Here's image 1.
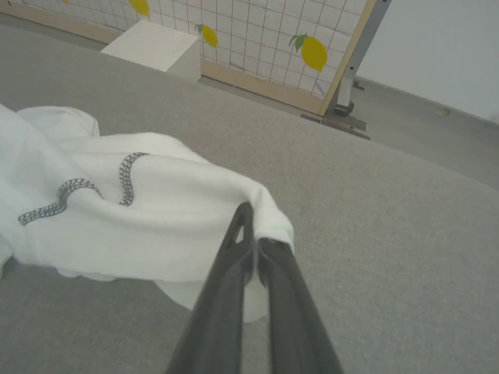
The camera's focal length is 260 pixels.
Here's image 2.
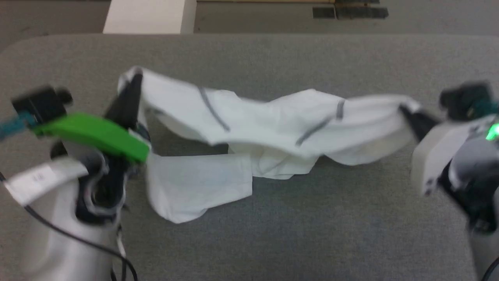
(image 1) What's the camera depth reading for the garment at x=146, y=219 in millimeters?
From the lens, the garment at x=146, y=219 is about 139mm away.
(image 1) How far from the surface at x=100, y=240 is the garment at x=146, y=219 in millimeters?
As the crow flies, the garment at x=146, y=219 to the surface at x=100, y=240 is 33mm.
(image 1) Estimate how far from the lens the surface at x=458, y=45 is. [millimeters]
The distance from the camera to the surface at x=458, y=45 is 749mm.
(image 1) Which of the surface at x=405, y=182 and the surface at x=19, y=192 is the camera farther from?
Of the surface at x=405, y=182 and the surface at x=19, y=192, the more remote from the camera is the surface at x=405, y=182.
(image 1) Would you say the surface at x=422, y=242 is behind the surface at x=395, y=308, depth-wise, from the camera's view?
yes
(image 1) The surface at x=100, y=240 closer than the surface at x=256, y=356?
yes
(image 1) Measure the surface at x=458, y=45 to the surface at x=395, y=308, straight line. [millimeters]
The distance from the surface at x=458, y=45 to the surface at x=395, y=308 is 883mm.
